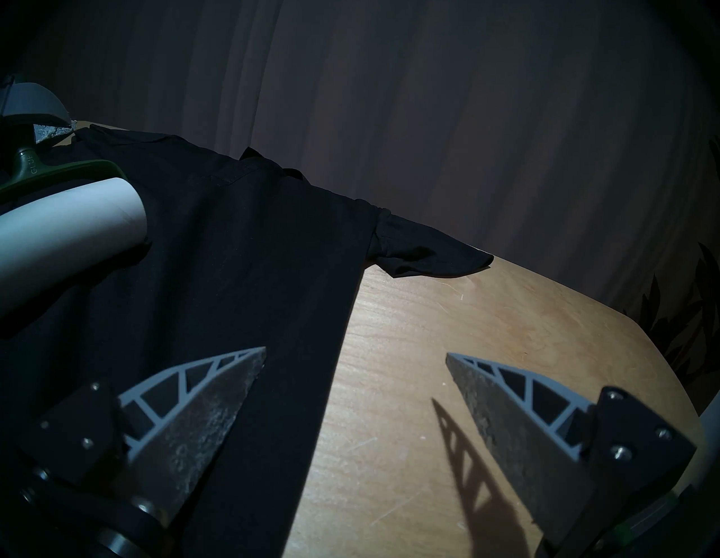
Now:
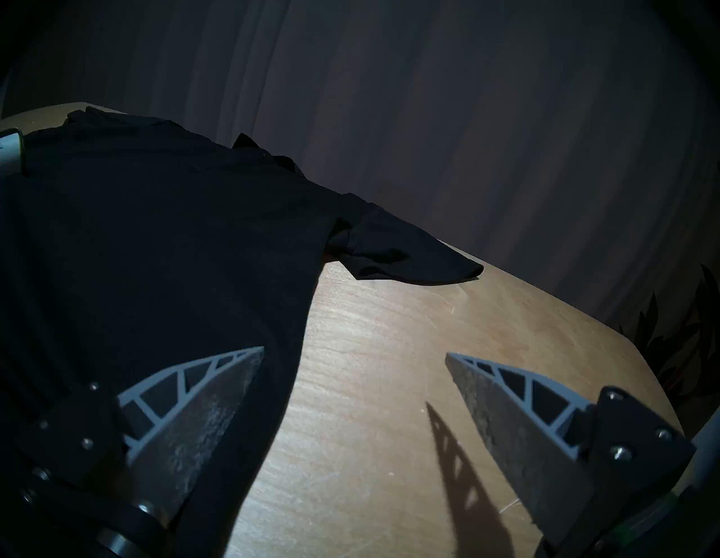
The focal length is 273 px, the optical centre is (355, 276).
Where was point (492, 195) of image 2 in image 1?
[489, 188]
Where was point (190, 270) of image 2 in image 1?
[222, 271]
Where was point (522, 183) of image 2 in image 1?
[518, 175]
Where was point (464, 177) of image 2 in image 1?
[461, 172]
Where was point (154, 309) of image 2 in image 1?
[195, 306]
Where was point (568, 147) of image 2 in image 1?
[561, 137]
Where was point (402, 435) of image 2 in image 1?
[428, 404]
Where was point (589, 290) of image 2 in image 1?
[591, 275]
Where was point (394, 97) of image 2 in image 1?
[388, 98]
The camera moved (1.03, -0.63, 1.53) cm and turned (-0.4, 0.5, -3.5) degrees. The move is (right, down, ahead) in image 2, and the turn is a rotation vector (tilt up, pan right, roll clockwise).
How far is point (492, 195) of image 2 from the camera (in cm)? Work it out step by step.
Same point in image 1: (489, 188)
Lens distortion: small
With the camera's turn undone = (489, 188) rotated by (0.4, -0.5, 3.5) degrees = (492, 195)
Parallax in x = 492 - 492 = 0 px, too small to triangulate
Estimated depth ≈ 86.8 cm
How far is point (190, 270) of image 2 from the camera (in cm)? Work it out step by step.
Same point in image 1: (222, 271)
Lens distortion: too large to triangulate
Estimated depth ≈ 14.7 cm
